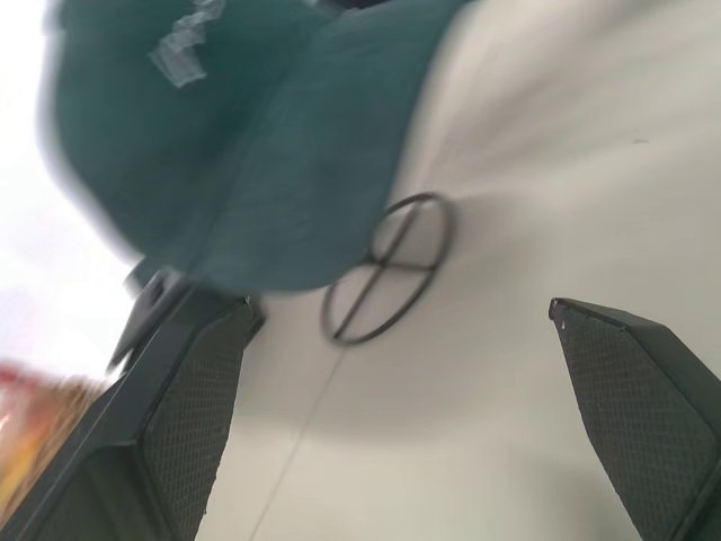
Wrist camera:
**How far back from the lens is the spot at pixel <432, 196>?
[A] 659 millimetres
[B] 145 millimetres
[C] 1402 millimetres
[D] 309 millimetres**
D

**How far back from the lens is the spot at pixel <185, 493>?
[A] 150 millimetres
[B] 67 millimetres
[C] 100 millimetres**
B

**How far back from the lens is the spot at pixel <156, 352>?
[A] 70 millimetres
[B] 33 millimetres
[C] 145 millimetres**
A

**How far back from the lens is the spot at pixel <25, 499>?
[A] 28 millimetres
[B] 95 millimetres
[C] 173 millimetres
[D] 52 millimetres**
D

**How far back from the lens is the spot at pixel <452, 198>?
[A] 550 millimetres
[B] 288 millimetres**
B

**How far back from the lens is the spot at pixel <269, 498>?
[A] 237 millimetres
[B] 108 millimetres
[C] 519 millimetres
[D] 50 millimetres**
A

**Camera distance of the spot at pixel <433, 198>?
[A] 84 millimetres
[B] 160 millimetres
[C] 306 millimetres**
C

